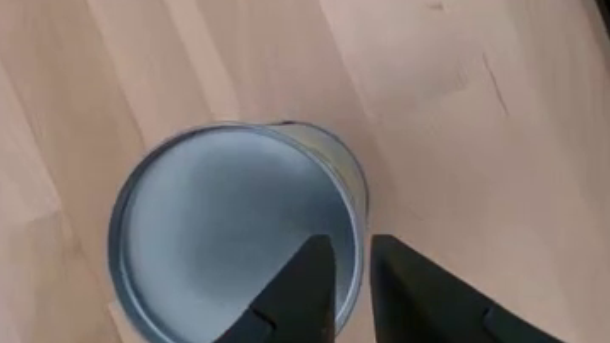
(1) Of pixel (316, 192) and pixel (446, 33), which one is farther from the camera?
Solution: pixel (446, 33)
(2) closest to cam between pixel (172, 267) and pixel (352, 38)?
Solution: pixel (172, 267)
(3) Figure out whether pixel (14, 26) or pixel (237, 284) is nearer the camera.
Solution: pixel (237, 284)
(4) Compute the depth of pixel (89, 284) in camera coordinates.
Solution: 255 millimeters
